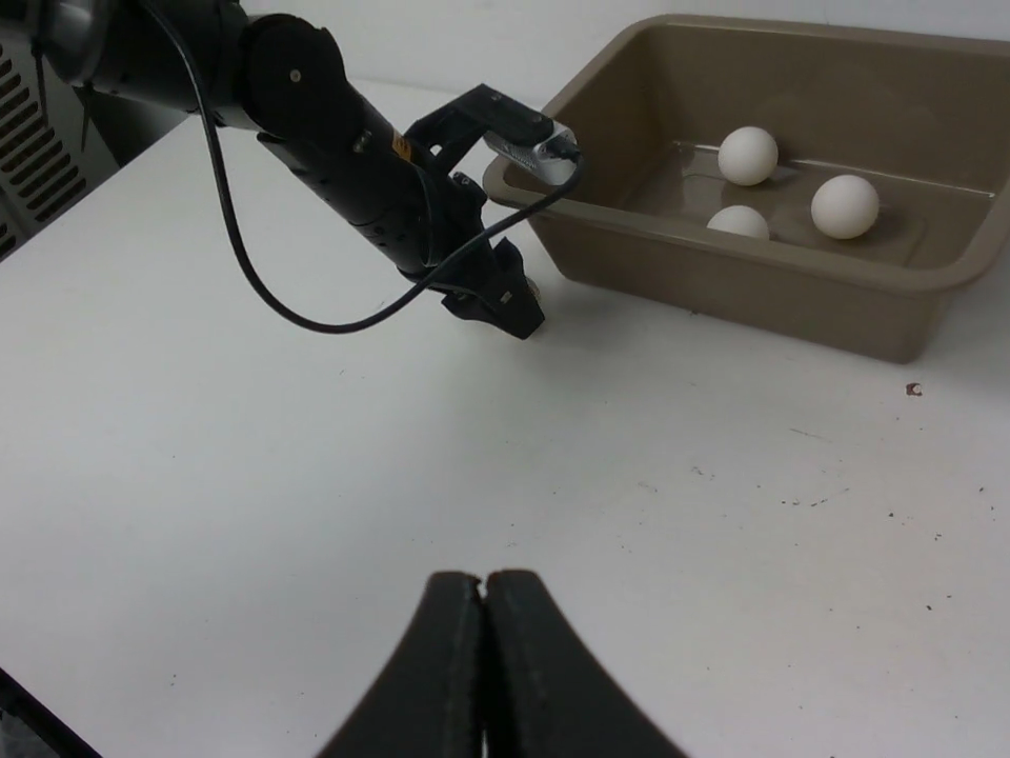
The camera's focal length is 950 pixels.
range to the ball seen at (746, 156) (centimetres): 66
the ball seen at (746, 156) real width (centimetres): 4
